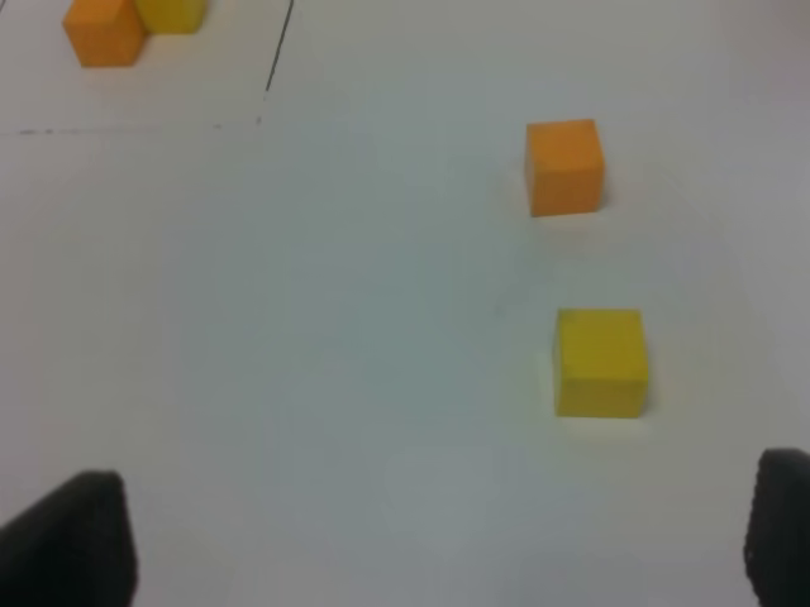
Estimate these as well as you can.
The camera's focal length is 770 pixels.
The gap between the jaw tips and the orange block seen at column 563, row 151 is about 34 cm.
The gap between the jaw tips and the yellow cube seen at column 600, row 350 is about 24 cm.
